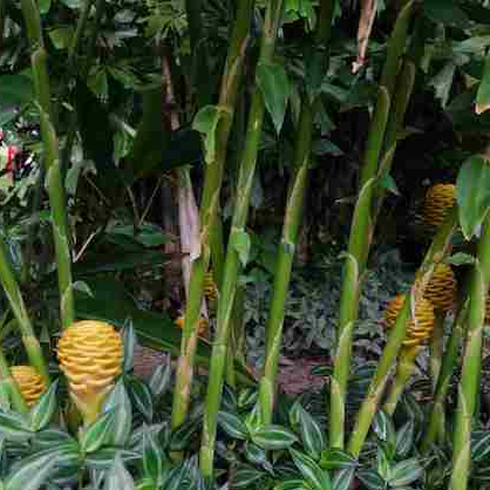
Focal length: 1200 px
Input: Report the depth value at the beehive ginger cone seen at 90,363. [feet] Digits only.
Output: 5.1
Input: Tell me the distance from the viewpoint to the green stem seen at 474,348. [feet] Digits only.
Output: 5.5
Input: The surface at 95,131 or the green leaf seen at 476,191, farther from camera?
Output: surface at 95,131
